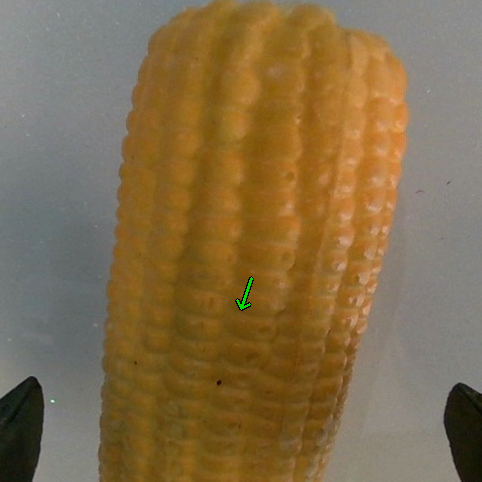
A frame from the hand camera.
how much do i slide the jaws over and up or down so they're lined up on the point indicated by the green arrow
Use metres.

0.002 to the left, 0.027 up

